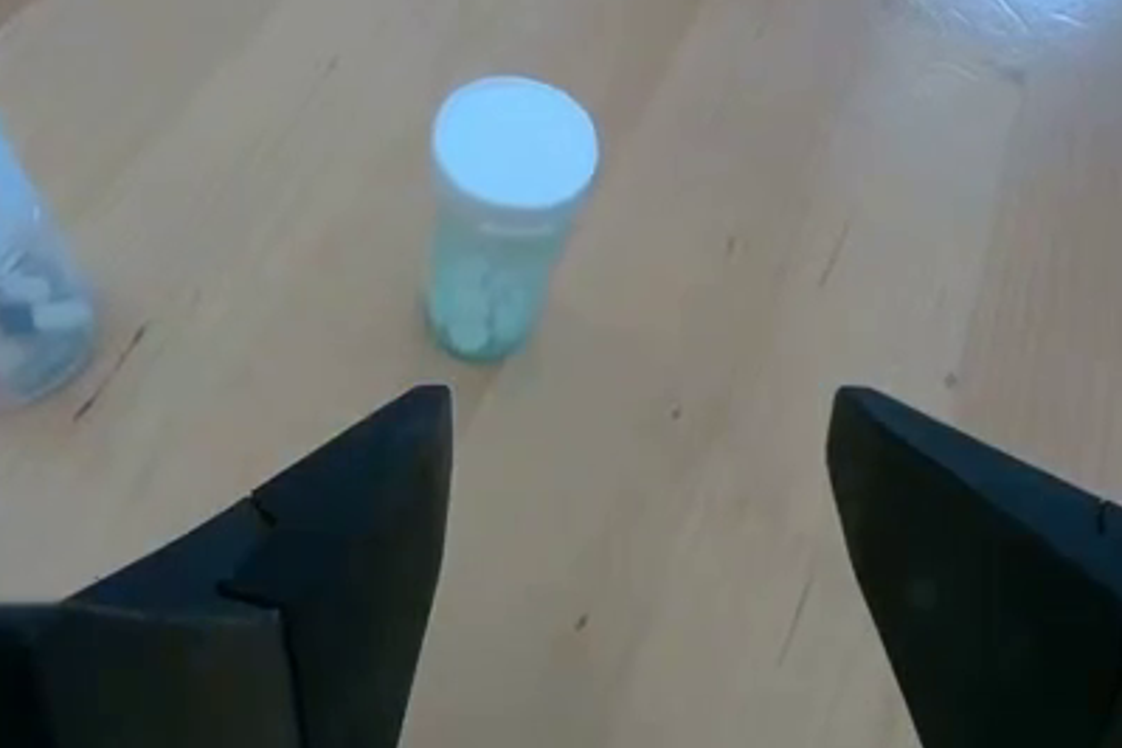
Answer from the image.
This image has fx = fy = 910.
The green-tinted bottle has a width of 2 cm.
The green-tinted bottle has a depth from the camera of 14 cm.
